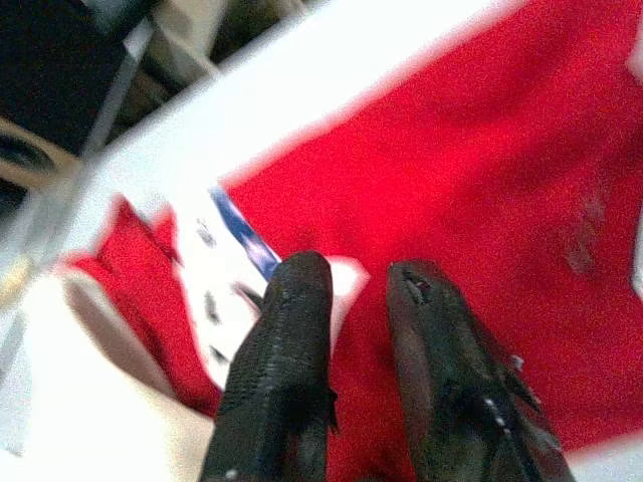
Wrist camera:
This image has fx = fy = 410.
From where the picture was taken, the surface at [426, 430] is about 2.5 in away.
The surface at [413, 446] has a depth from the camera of 2.7 in.
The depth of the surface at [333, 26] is 13.6 in.
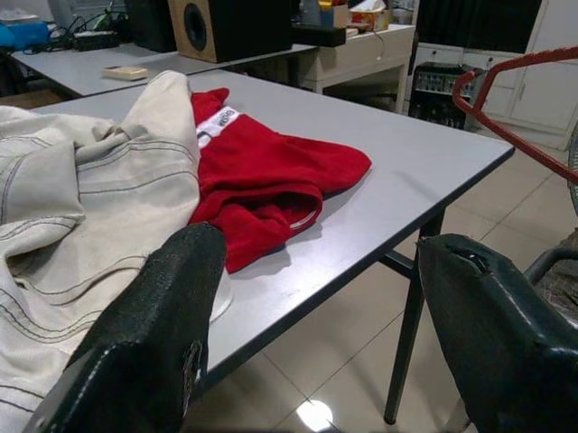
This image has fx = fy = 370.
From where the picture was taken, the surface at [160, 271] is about 2.8 in away.
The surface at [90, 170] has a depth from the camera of 12.8 in.
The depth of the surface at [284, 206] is 13.4 in.
